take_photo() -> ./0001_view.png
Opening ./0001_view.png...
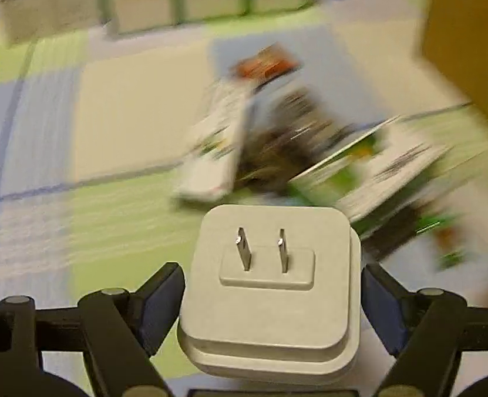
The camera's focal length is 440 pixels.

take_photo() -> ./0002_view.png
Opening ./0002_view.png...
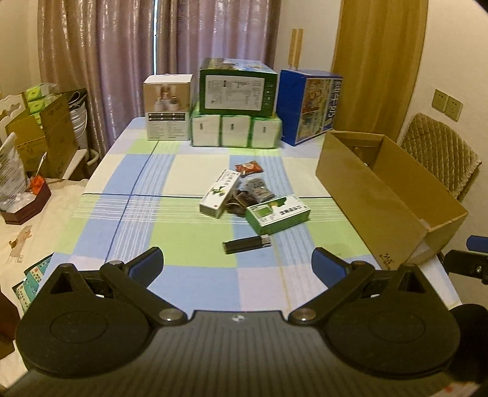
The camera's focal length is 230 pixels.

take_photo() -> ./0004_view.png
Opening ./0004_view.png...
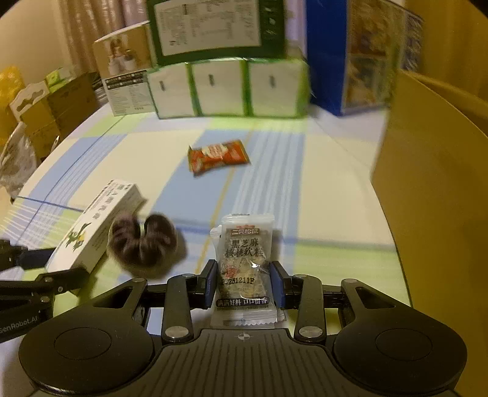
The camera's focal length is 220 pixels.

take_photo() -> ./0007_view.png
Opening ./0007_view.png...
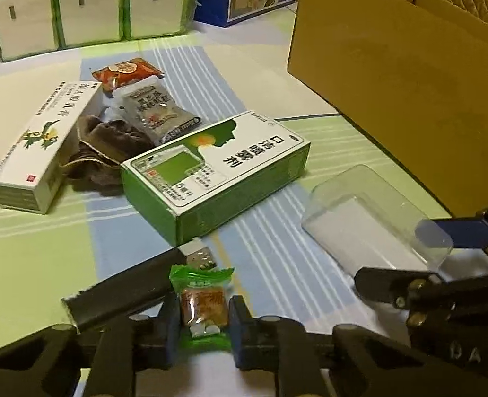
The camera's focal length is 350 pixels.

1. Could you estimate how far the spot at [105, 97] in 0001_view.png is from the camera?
0.408 metres.
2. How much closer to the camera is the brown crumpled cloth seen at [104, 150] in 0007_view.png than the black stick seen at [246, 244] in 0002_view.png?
0.180 metres.
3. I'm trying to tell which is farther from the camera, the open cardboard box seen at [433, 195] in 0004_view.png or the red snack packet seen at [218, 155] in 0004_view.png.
The red snack packet.
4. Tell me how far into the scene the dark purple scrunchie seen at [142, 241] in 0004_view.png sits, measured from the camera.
0.165 metres.
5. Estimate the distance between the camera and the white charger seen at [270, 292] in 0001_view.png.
0.132 metres.
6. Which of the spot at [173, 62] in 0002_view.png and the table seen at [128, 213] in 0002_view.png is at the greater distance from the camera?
The spot at [173, 62] in 0002_view.png.
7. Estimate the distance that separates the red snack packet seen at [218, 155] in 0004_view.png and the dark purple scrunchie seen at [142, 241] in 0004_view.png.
0.129 metres.
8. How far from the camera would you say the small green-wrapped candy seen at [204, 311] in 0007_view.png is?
0.143 metres.
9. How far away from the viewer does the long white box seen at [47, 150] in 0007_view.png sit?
0.201 metres.
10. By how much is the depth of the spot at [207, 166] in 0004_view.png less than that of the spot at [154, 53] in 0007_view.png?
0.129 metres.
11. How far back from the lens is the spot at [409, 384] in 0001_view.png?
0.064 metres.
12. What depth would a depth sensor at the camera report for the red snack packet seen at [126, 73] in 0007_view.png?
0.304 metres.
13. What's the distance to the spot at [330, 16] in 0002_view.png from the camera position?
0.646 metres.
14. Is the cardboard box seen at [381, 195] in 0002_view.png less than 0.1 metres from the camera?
No.
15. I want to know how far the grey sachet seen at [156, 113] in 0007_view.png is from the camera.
0.250 metres.
